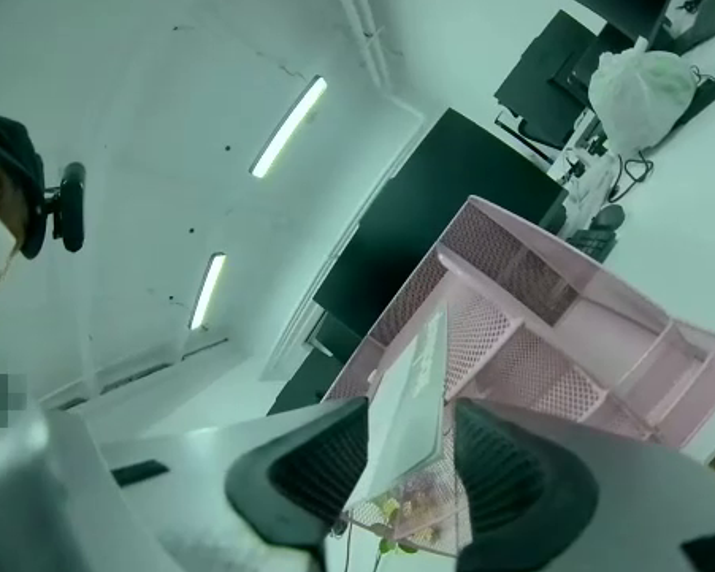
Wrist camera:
Guess how far the spot at (615, 331) is from the lens.
0.21 meters

Estimate the camera's range to the spot at (229, 276).
3.48 meters

I'm trying to tell which is farther from the camera, the spot at (276, 393) or the spot at (290, 118).
The spot at (276, 393)

So how far away from us is the spot at (281, 217) in this picture?
3.48 meters

Which has the lower depth value, the spot at (256, 377) or the spot at (579, 213)?
The spot at (579, 213)

How far would I have to move to get from the spot at (276, 393) to the spot at (579, 213) in a straight line?
4.46 meters

